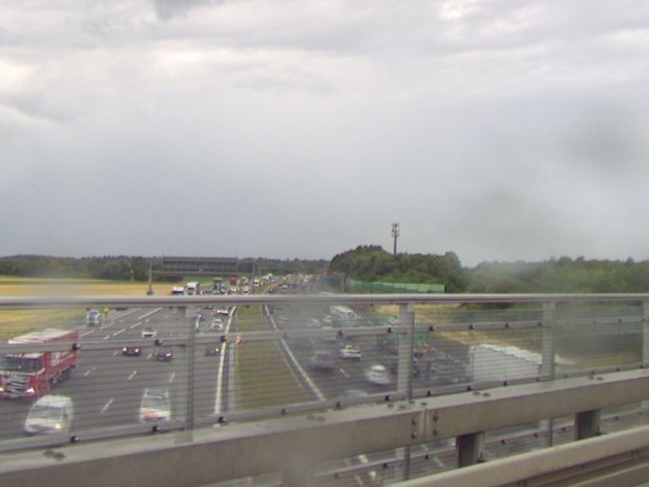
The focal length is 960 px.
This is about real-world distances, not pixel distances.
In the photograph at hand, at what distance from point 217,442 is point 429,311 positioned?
45.5 meters

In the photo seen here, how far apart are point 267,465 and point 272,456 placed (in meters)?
1.62

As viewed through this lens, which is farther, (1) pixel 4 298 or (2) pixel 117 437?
(2) pixel 117 437

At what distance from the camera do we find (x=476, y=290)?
693cm

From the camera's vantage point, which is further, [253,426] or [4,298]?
[253,426]

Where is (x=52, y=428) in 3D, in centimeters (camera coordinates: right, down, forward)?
(-1338, 886, 4632)

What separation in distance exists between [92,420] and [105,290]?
52.5 m

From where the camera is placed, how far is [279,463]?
42.3m

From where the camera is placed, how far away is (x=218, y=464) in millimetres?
45405

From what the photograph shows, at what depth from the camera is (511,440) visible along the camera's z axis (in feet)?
24.2

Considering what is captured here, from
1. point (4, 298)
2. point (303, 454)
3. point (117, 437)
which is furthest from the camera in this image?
point (117, 437)

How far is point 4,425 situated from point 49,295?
50.3m

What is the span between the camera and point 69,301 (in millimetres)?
4118

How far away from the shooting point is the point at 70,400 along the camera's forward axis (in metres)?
49.5

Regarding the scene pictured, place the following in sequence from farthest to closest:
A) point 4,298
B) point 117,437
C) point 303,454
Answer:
1. point 117,437
2. point 303,454
3. point 4,298

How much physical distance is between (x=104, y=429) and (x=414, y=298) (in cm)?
4838

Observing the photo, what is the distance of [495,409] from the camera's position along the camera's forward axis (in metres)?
4.86

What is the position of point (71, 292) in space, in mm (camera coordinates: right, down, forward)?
(-1094, 203, 4095)

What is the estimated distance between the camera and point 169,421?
52966mm

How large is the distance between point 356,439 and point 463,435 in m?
5.33

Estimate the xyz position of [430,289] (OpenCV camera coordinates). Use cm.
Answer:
(64, 28, 644)

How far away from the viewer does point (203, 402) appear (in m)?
4.76
